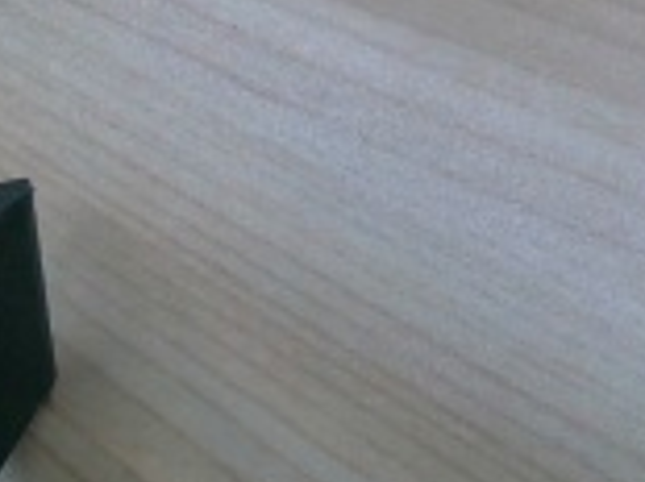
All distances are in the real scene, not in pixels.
The estimated distance from pixel (x=422, y=251) to pixel (x=339, y=51) is 0.03m.
In this image, the depth of pixel (x=264, y=409) is roughly 0.09m.
Along the camera's viewing axis, pixel (x=422, y=251) is 0.10m out.
Pixel (x=559, y=355) has a depth from the camera of 0.09m.
Measured from the camera, pixel (x=522, y=367) is 0.09m away.
